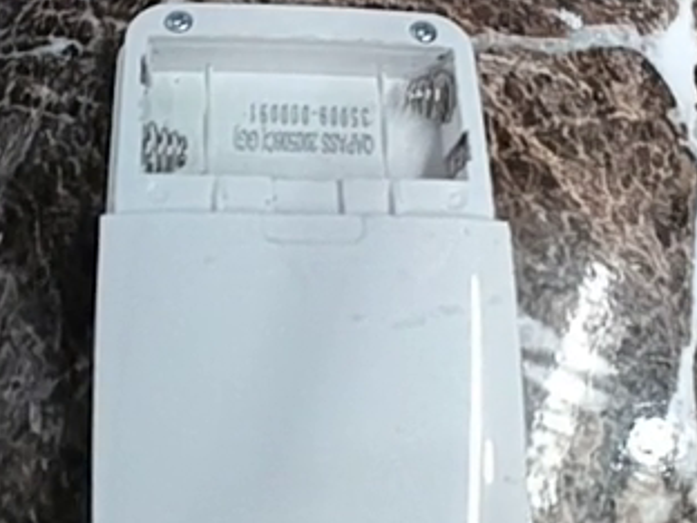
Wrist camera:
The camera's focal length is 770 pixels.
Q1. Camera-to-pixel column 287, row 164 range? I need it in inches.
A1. 4

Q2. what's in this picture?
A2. a white plastic device with its cover slid down to show an empty battery compartment, lying on a shiny brown surface with white veins.

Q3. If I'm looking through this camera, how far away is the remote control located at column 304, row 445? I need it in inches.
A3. 3

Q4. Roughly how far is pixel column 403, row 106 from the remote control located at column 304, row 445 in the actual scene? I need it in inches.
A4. 2

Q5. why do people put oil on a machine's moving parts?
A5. oil cuts down friction, so the parts move smoothly and wear out more slowly.

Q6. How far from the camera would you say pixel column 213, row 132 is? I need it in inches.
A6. 4

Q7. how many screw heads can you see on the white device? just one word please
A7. two

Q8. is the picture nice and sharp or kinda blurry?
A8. it's a bit soft and blurry, so the fine details aren't crisp.

